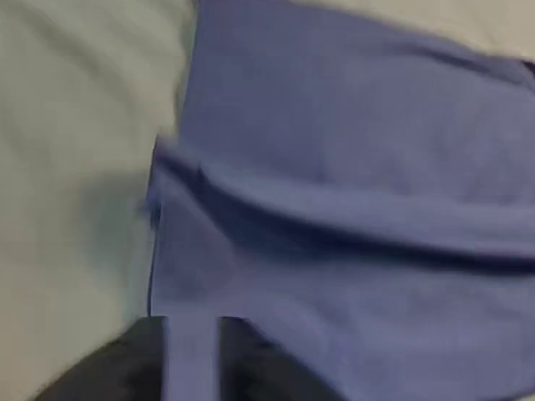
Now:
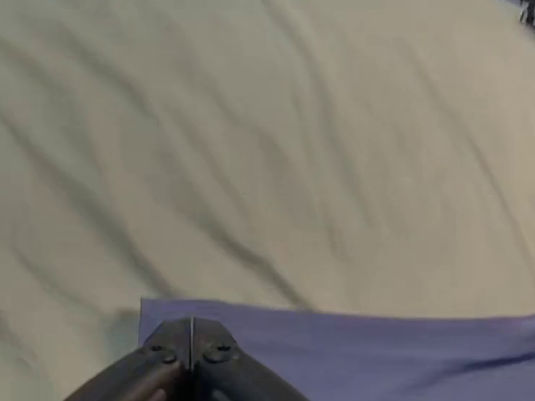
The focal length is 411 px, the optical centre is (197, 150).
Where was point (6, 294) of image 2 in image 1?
[100, 51]
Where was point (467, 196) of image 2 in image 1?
[471, 47]
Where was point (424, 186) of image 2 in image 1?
[434, 31]
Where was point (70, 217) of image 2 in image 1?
[151, 9]
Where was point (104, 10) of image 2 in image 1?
out of view
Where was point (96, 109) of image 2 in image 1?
out of view
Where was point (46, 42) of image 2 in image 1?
out of view
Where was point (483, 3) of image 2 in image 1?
out of view
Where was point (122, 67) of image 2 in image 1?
out of view
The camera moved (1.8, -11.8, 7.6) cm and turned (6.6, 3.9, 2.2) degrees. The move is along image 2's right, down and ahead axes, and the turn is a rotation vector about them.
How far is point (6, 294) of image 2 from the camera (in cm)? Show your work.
In image 1: (100, 51)
Lens distortion: too large to triangulate
Depth ~ 21.0 cm
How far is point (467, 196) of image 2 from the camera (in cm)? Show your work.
In image 1: (471, 47)
Lens distortion: too large to triangulate
Depth ~ 31.7 cm
